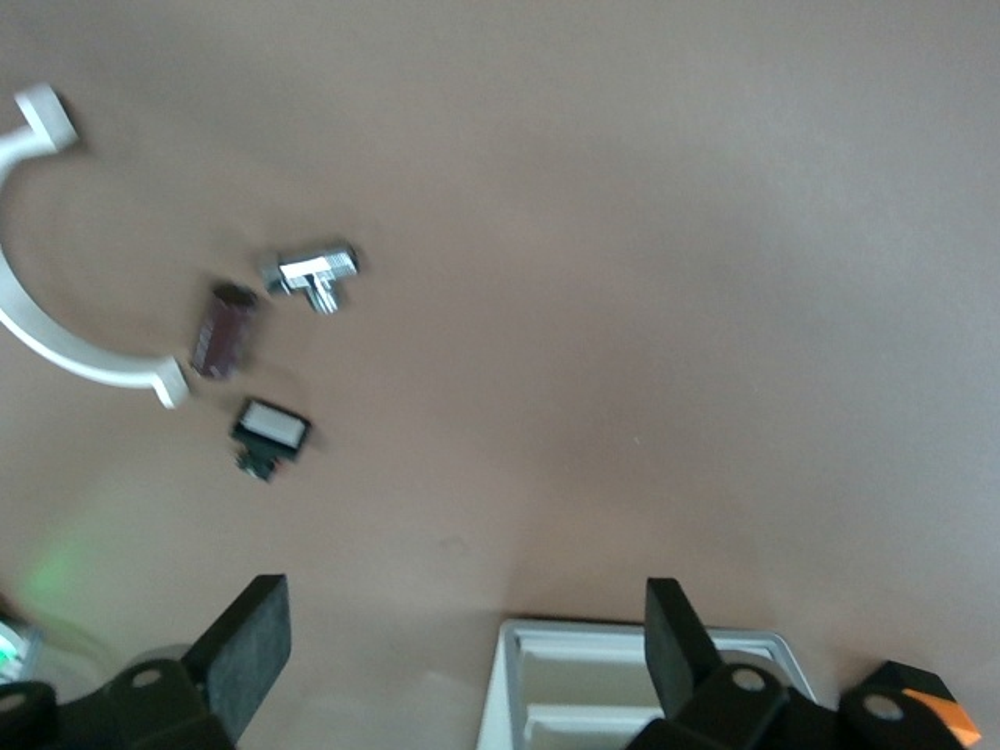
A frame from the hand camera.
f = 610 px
Input: What depth does the camera see the chrome fitting at?
A) 8.7 in B) 3.0 in C) 5.1 in D) 14.9 in
Output: D) 14.9 in
Input: Okay, and how long is the dark stubby cylinder?
A) 6.4 in B) 4.0 in C) 1.6 in D) 2.6 in
Output: D) 2.6 in
Input: From this vantage point, how far off is the dark stubby cylinder?
A) 15.3 in B) 26.1 in
Output: A) 15.3 in
Input: How far are the white curved clip at x=63, y=335 and the dark stubby cylinder at x=224, y=328 from each other?
A) 1.4 in B) 4.8 in C) 2.6 in D) 9.1 in
Output: B) 4.8 in
